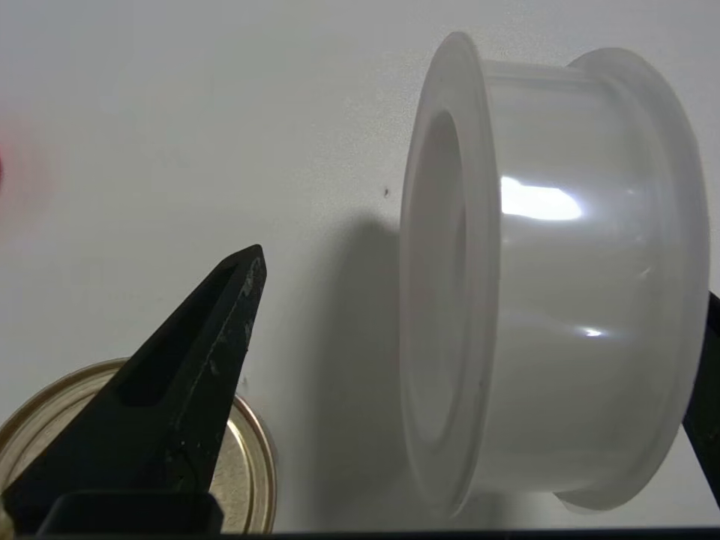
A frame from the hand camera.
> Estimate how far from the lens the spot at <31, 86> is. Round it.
19 cm
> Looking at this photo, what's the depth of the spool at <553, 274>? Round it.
7 cm
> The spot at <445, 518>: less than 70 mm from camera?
No
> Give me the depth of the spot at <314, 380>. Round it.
16 cm
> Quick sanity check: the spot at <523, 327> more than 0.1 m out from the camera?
No
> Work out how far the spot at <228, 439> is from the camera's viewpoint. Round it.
15 cm
